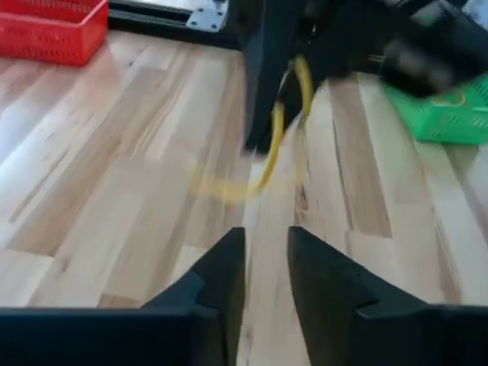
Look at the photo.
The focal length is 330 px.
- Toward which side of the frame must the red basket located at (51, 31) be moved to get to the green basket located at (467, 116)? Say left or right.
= right
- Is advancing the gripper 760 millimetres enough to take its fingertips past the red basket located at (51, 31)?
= yes
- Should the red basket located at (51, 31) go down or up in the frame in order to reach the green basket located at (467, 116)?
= down
